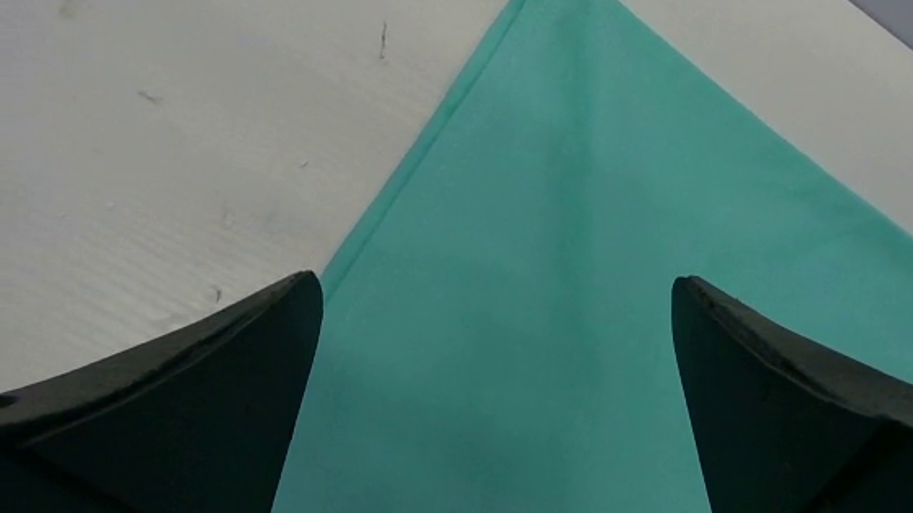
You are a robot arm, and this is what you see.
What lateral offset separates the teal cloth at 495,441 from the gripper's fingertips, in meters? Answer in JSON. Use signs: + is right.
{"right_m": -0.004}
